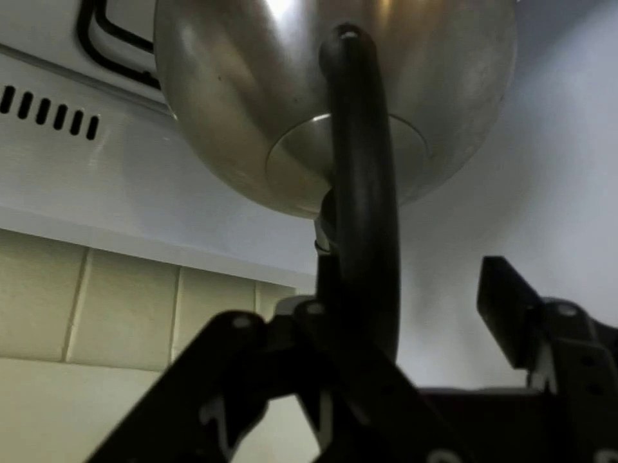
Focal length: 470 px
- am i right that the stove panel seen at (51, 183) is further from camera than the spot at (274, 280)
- no
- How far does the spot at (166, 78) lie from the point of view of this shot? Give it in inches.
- Maybe 9 inches.
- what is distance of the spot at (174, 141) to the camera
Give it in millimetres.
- Depth: 387 millimetres.
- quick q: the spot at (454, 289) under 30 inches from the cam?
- yes
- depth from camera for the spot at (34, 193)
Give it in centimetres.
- 32 centimetres, roughly.
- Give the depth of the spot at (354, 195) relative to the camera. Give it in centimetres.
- Roughly 13 centimetres from the viewpoint.
